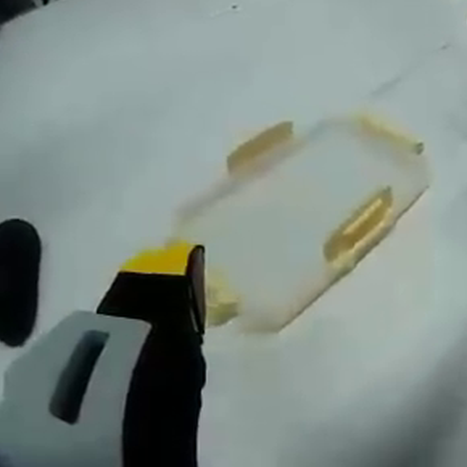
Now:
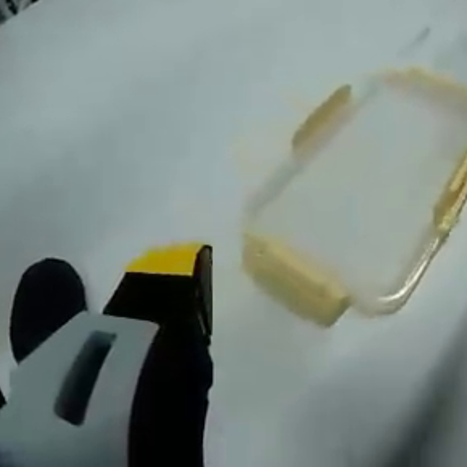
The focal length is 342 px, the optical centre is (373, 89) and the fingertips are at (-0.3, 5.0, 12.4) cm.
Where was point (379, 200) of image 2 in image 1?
[292, 231]
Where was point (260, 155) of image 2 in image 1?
[206, 171]
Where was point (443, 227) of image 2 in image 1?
[336, 266]
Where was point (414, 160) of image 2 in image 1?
[337, 200]
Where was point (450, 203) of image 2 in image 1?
[345, 246]
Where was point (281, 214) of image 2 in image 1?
[208, 226]
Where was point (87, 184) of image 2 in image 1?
[71, 166]
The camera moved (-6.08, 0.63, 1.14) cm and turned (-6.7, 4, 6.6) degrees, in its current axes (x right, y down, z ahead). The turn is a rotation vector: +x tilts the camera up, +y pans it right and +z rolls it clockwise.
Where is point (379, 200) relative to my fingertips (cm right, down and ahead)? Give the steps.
Same point in image 1: (292, 231)
Lens distortion: noticeable, but triangulation still works here
Without the rotation = (292, 231) rotated by (6.7, -4, -6.6) degrees = (285, 197)
Disparity in x = 285 - 379 = -94 px
Pixels from centre = 285 - 373 = -88 px
Depth = (focal length * move right - pixels from centre * move ahead) / disparity = (342 * (-6.08) - (-88) * 1.14) / (-94) = (-2079.36 - (-100.32)) / (-94) = -1979.04 / (-94) = 21.1 cm
Right of the camera ~ 0.4 cm
Down from the camera ~ 7.1 cm
From the fingertips = (right, down, depth) - fingertips = (0.4, 7.1, 21.1) - (-0.3, 5.0, 12.4) = (0.7, 2.1, 8.7) cm
Would closing now pinch that exact spot? no
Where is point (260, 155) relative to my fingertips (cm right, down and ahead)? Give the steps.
Same point in image 1: (206, 171)
Lens distortion: too large to triangulate
Estimated depth ~ 22.7 cm
Right of the camera ~ -7.9 cm
Down from the camera ~ 4.6 cm
From the fingertips = (right, down, depth) - fingertips = (-7.9, 4.6, 22.7) - (-0.3, 5.0, 12.4) = (-7.6, -0.4, 10.3) cm
Would closing now pinch that exact spot? no
